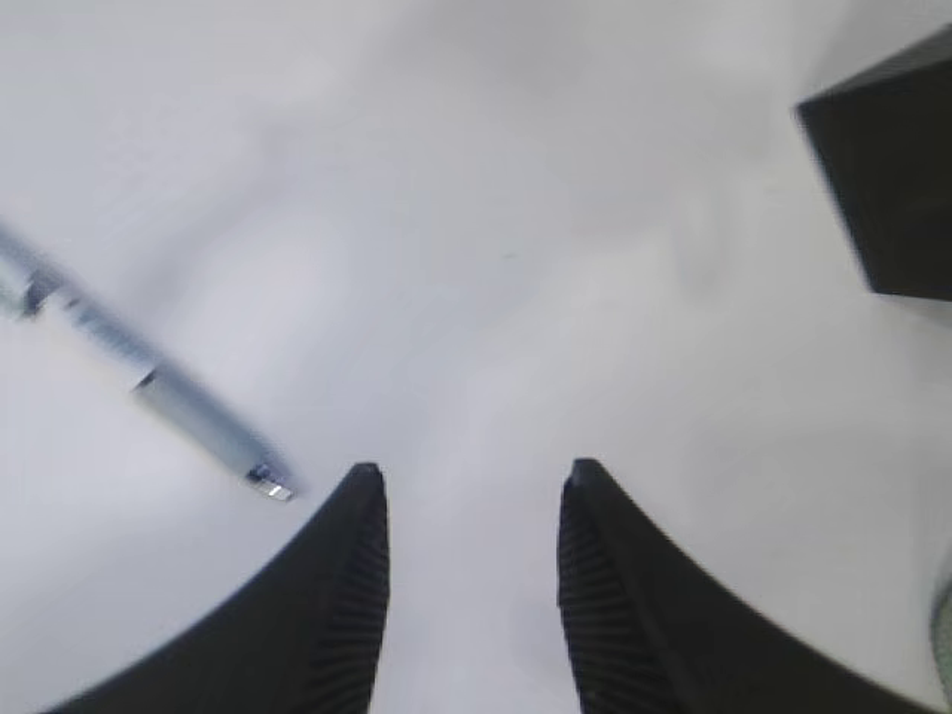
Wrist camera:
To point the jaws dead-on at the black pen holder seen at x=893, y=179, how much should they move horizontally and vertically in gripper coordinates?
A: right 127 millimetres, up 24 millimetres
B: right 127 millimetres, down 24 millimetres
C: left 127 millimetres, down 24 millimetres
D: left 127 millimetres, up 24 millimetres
A
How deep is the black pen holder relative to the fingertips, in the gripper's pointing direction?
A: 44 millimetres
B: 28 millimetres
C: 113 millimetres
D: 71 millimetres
C
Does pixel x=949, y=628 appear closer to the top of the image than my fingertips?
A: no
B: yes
A
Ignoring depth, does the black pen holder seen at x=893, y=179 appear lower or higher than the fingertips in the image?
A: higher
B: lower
A
